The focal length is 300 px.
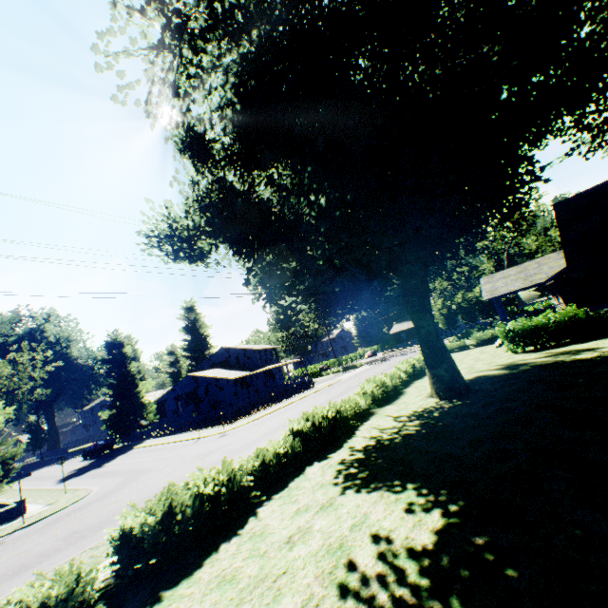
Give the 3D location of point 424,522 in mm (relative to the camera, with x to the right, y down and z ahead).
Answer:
(2508, 4550, 6344)

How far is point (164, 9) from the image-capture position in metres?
8.81

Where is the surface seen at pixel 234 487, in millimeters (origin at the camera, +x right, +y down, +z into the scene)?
(-2178, 5735, 9484)

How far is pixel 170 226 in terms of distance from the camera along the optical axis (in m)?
14.9

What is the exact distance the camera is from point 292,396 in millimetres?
38125

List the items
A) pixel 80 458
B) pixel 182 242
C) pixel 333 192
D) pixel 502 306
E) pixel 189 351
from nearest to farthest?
pixel 333 192
pixel 182 242
pixel 502 306
pixel 80 458
pixel 189 351

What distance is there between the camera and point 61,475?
29938mm

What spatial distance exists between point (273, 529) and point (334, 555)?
2335 millimetres

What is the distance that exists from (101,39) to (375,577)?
14.9m

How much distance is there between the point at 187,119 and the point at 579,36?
18415 millimetres

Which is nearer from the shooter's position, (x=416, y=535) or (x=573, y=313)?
(x=416, y=535)

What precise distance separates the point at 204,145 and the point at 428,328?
45.3 ft

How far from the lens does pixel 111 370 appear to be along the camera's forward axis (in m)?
42.2

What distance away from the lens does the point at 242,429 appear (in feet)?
81.1

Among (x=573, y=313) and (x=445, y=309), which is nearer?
(x=573, y=313)

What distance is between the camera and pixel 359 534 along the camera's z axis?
657cm

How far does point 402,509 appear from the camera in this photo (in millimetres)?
7016

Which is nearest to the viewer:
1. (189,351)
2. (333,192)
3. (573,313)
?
(333,192)

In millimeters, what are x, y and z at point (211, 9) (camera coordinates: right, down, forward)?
(-2740, -8725, 8992)

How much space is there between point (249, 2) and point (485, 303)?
45.4m

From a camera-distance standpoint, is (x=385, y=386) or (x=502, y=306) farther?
(x=502, y=306)

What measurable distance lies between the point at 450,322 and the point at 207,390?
37227 millimetres

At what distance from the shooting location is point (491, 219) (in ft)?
72.2
